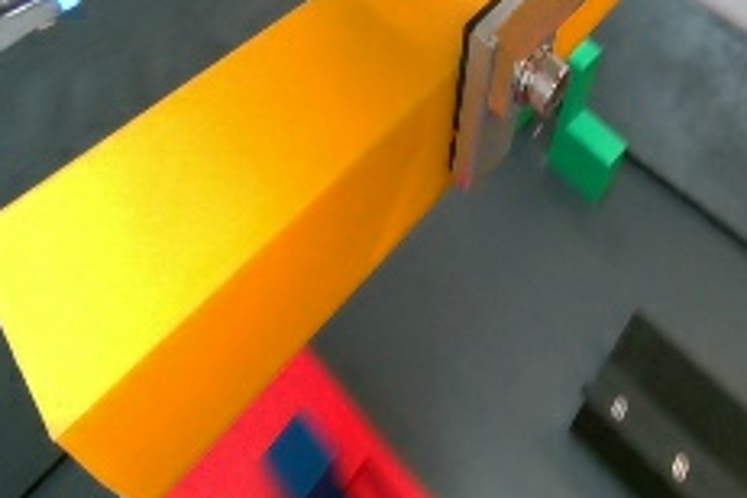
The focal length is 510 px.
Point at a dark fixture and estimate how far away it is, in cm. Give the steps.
Location: (677, 451)
Opposite edges: (638, 493), (732, 399)
Apparent size = sqrt((732 - 638)^2 + (493 - 399)^2) = 133 px
Actual size ≈ 9.1 cm
Depth = focal length * actual size / apparent size = 510 * 9.1 / 133 = 34.9 cm
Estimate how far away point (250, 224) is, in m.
0.104
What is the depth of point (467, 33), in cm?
12.7
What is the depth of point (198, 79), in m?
0.123
